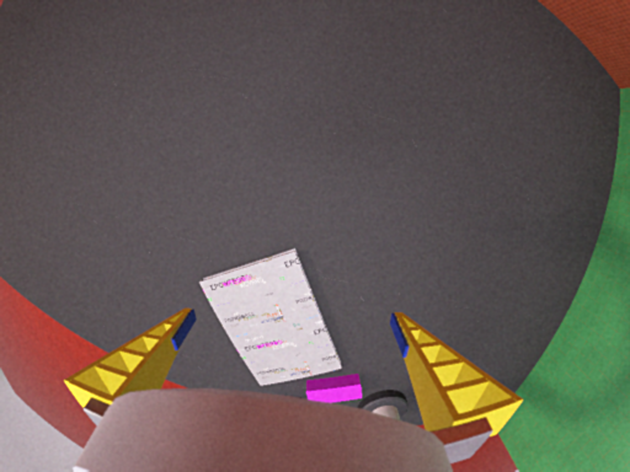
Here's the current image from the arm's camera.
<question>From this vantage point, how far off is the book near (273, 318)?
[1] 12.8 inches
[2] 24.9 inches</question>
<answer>[1]</answer>
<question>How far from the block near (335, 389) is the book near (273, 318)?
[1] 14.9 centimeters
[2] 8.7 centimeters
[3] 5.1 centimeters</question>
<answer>[1]</answer>
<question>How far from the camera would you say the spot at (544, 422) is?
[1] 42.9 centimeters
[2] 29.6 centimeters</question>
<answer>[2]</answer>
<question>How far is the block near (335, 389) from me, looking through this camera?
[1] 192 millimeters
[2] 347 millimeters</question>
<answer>[2]</answer>
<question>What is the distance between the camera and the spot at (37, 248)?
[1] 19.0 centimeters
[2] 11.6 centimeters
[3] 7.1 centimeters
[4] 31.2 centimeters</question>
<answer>[4]</answer>
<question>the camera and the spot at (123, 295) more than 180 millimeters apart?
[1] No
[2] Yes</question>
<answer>[2]</answer>
